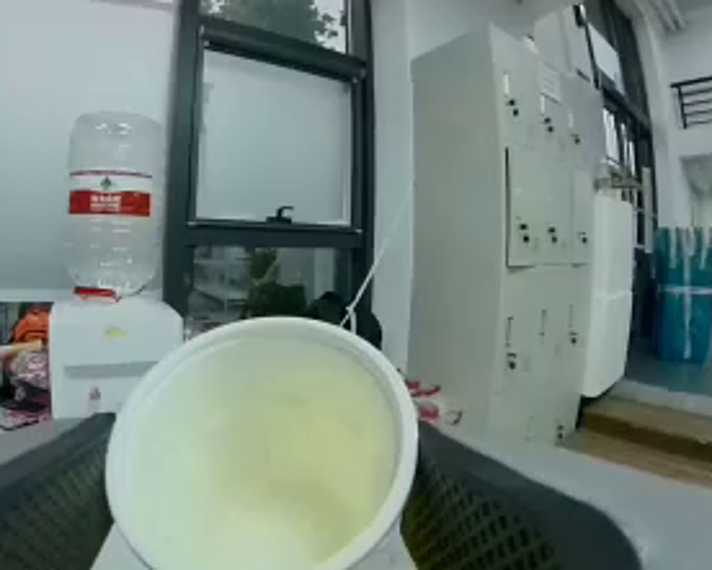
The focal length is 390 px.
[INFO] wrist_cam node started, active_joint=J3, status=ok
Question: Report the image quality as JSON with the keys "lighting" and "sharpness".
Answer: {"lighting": "fairly even, cool indoor light", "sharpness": "soft and slightly blurry"}

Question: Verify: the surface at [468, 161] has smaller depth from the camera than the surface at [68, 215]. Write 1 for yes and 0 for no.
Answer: 0

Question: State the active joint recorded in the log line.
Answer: J3

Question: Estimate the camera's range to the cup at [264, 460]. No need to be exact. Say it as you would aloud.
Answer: ten centimetres

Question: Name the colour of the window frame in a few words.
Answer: Dark grey, almost black

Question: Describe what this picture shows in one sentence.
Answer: A pale, round, open container is held up close to the camera in a room with a water dispenser, a dark-framed window and a bank of metal lockers.

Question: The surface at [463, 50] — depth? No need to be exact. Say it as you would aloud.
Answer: one hundred thirty-six centimetres

